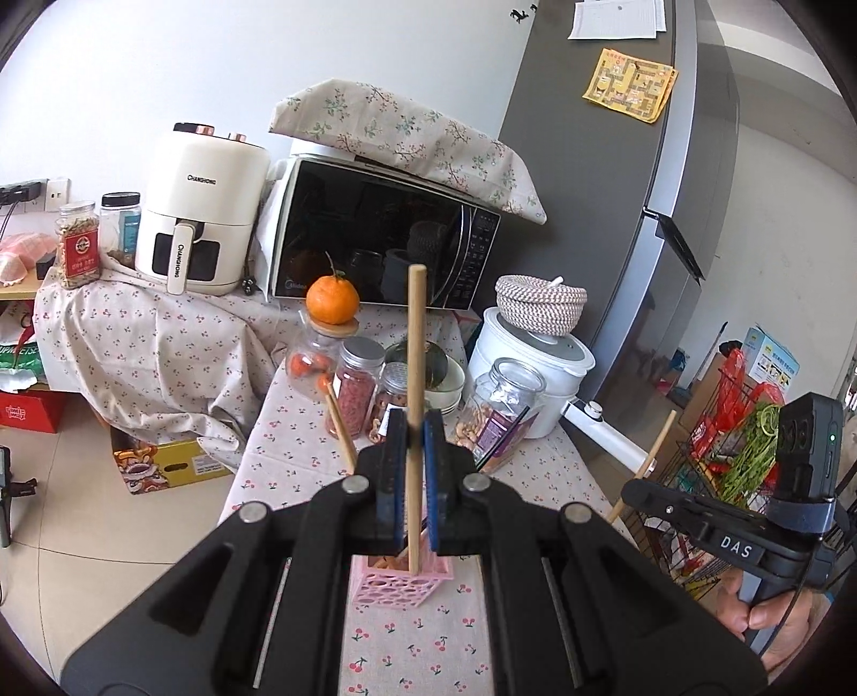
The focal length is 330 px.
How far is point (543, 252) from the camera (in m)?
0.794
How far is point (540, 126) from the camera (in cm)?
76.1
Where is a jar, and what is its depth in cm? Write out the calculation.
Position in the image: (361, 356)
Edges: (333, 380), (374, 391)
Apparent span = sqrt((374 - 333)^2 + (391 - 380)^2) = 42 px
Real span: about 5.6 cm
Distance from the camera = focal length * real span / apparent span = 330 * 5.6 / 42 = 44.0 cm
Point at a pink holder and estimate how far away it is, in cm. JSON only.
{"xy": [385, 588], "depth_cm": 22.6}
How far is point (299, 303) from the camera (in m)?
0.605
